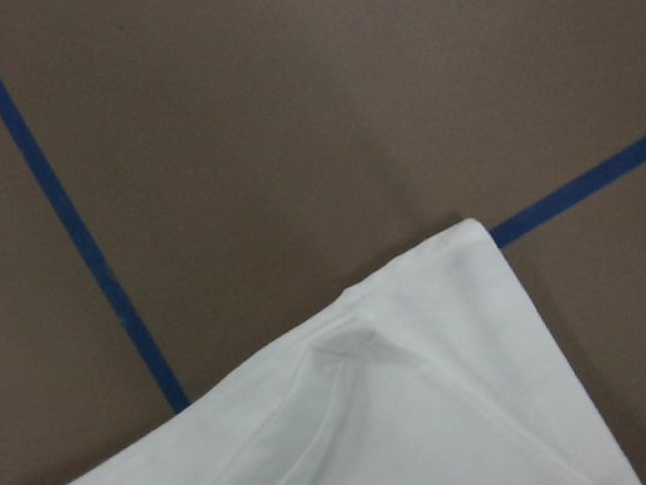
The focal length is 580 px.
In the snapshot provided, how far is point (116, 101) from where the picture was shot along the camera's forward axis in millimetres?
308

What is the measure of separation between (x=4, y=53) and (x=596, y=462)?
0.36 metres

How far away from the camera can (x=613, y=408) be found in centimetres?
26.1

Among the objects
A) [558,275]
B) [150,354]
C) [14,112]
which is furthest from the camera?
[14,112]

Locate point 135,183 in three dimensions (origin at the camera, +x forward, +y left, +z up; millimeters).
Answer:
(303, 96, 30)

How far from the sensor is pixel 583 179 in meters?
0.27

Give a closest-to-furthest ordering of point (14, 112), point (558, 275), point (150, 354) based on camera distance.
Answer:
1. point (558, 275)
2. point (150, 354)
3. point (14, 112)

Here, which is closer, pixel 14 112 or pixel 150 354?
pixel 150 354

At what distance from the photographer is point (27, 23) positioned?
318 millimetres

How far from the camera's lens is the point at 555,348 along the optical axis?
26.3 cm

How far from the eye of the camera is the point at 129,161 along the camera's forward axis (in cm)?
30.5

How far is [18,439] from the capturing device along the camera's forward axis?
1.005ft

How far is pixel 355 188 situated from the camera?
0.28m

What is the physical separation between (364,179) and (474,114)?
61 mm

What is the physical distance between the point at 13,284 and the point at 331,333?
173mm

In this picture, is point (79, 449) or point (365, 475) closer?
point (365, 475)

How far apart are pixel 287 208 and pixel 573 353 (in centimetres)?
15.2

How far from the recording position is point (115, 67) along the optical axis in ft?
1.01

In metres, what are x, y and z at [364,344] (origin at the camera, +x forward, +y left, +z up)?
(0.273, -0.020, -0.048)

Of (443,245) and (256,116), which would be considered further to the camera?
(256,116)

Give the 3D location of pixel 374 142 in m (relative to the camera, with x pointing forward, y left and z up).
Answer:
(0.285, -0.025, 0.049)

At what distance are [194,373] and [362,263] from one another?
0.10 metres

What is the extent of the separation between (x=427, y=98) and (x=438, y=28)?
35 millimetres
